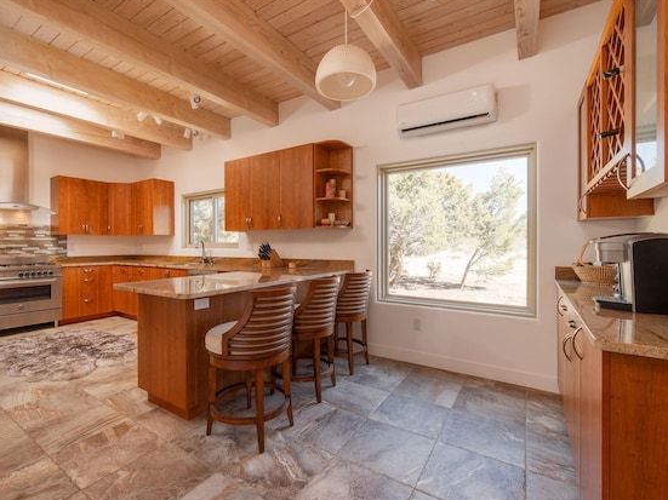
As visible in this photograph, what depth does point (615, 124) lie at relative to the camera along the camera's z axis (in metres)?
1.49

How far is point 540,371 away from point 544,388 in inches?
5.2

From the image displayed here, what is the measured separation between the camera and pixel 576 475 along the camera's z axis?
5.21 feet

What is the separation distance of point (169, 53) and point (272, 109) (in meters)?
1.41

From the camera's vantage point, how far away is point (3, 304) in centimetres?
412

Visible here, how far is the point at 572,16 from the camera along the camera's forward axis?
2.55 m

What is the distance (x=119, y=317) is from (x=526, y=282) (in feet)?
19.3

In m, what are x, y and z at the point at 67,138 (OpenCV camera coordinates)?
(-3.78, -1.58, 4.47)

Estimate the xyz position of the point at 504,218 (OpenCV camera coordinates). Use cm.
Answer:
(157, -29, 294)

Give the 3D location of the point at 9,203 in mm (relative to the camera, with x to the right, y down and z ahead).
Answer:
(-4571, -647, 4422)

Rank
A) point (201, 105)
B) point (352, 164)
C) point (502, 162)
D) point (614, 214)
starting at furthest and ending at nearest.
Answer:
point (201, 105), point (352, 164), point (502, 162), point (614, 214)

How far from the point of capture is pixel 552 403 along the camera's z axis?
242 cm

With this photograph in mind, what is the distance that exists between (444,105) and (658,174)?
222cm

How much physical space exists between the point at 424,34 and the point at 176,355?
335 cm

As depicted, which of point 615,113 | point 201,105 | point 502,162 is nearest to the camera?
point 615,113

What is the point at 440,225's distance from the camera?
3293 millimetres

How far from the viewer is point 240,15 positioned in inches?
95.4

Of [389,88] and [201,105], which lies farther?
[201,105]

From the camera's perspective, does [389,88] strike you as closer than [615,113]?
No

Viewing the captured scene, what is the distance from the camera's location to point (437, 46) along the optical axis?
120 inches

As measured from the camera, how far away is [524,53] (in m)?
2.67

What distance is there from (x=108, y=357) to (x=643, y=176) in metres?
4.42
